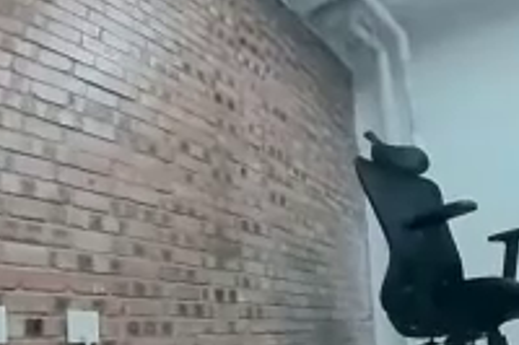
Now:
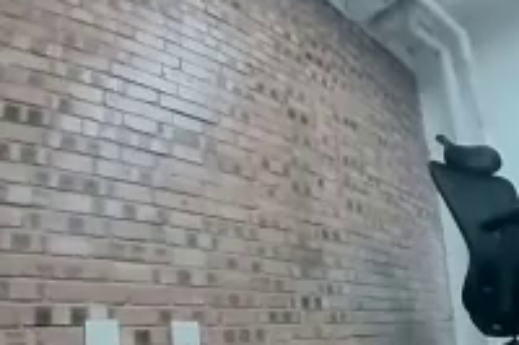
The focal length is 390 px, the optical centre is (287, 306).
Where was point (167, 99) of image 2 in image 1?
[82, 70]
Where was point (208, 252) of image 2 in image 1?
[114, 237]
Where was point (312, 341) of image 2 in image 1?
[225, 336]
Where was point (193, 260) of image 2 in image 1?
[96, 245]
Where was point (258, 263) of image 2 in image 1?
[169, 251]
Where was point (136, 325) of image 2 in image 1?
[27, 313]
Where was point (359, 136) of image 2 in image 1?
[287, 127]
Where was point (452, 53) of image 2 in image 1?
[390, 53]
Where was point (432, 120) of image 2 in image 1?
[363, 118]
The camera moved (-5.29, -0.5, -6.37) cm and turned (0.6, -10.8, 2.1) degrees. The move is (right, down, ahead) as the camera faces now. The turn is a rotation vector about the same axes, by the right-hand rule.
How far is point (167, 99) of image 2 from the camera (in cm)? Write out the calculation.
Same point in image 1: (82, 70)
Lens distortion: too large to triangulate
Depth ~ 120.5 cm
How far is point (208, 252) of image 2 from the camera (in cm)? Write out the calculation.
Same point in image 1: (114, 237)
Lens distortion: too large to triangulate
Depth ~ 125.4 cm
